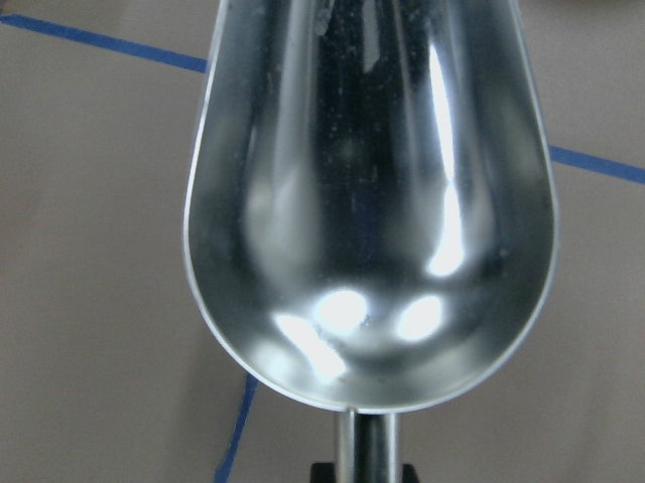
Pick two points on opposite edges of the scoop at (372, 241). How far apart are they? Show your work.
Real size ~ 12.1 cm
Endpoints: (184, 241), (554, 241)
Apparent size = 554 - 184 = 370 px
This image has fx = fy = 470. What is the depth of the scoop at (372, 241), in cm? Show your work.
Depth = focal length * real size / apparent size = 470 * 12.1 / 370 = 15.4 cm
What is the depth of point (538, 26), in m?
0.318
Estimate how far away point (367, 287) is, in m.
0.151
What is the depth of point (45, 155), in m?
0.330
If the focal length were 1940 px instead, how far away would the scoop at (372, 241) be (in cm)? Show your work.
Depth = focal length * real size / apparent size = 1940 * 12.1 / 370 = 63.4 cm
